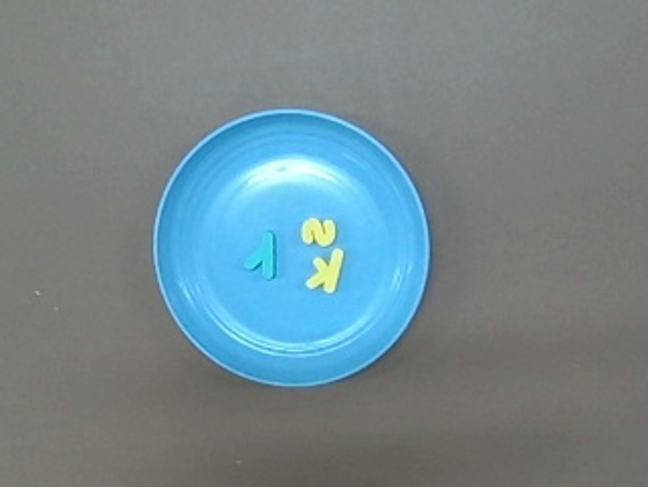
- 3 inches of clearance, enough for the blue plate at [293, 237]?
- No.
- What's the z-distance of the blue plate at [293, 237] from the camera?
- Approximately 57.5 centimeters.
